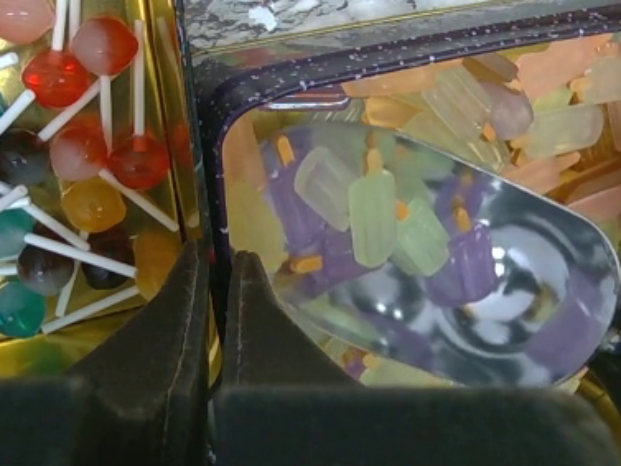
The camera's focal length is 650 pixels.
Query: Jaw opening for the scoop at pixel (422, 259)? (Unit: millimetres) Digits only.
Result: 59
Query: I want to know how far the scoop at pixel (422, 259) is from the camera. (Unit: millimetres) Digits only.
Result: 178
